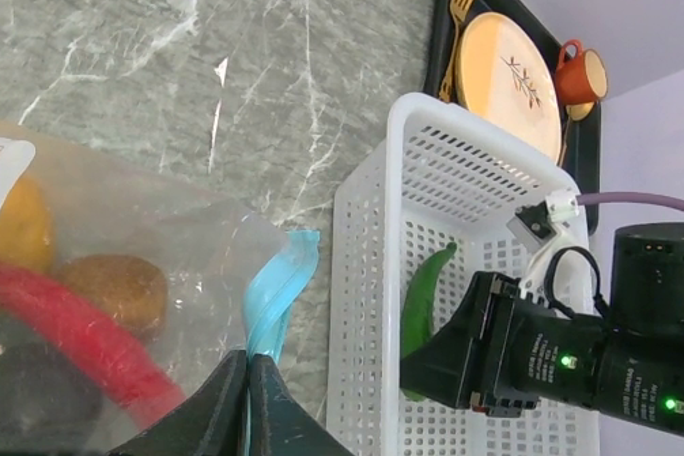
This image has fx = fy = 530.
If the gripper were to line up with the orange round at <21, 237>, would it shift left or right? left
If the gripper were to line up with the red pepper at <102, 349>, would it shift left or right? left
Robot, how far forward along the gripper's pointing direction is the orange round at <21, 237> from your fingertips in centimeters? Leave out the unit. 12.8
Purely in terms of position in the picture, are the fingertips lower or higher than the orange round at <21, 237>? lower
